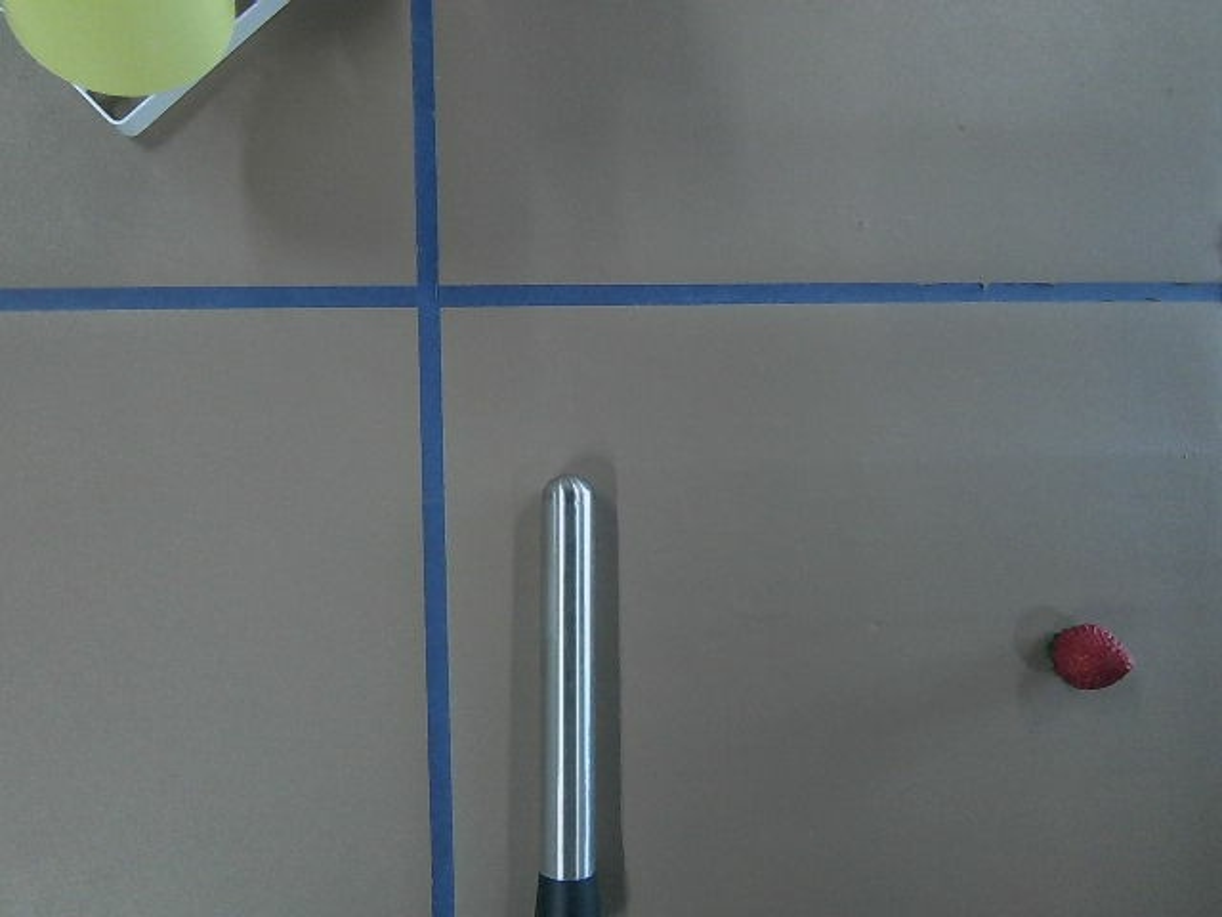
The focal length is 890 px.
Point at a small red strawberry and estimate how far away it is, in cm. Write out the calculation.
Location: (1093, 660)
Edge pixels: (1065, 680), (1111, 634)
Span in the image = sqrt((1111 - 1065)**2 + (680 - 634)**2) = 65 px
True span ~ 3.0 cm
Depth = focal length * true span / span in the image = 890 * 3.0 / 65 = 41.1 cm
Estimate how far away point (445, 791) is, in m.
0.398
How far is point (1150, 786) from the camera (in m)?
0.433
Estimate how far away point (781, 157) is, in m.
0.423
